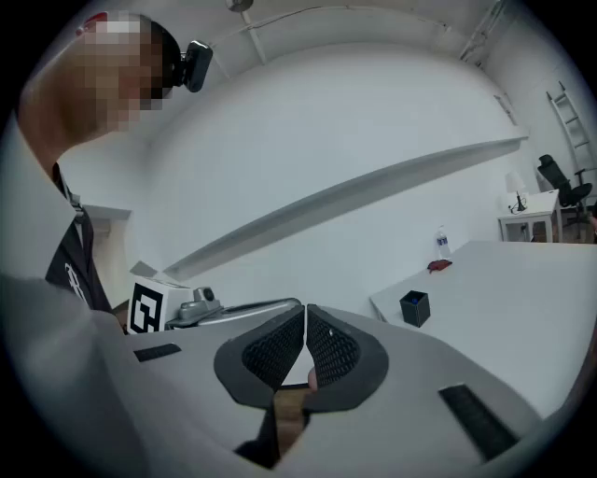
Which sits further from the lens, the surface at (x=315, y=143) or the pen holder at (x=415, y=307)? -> the surface at (x=315, y=143)
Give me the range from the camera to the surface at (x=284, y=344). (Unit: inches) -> about 3.1 inches
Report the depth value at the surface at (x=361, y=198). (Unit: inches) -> about 30.6 inches
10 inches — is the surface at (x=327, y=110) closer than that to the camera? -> no
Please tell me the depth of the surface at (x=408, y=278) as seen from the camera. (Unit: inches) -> about 30.0 inches
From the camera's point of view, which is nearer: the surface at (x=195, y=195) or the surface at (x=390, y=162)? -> the surface at (x=390, y=162)
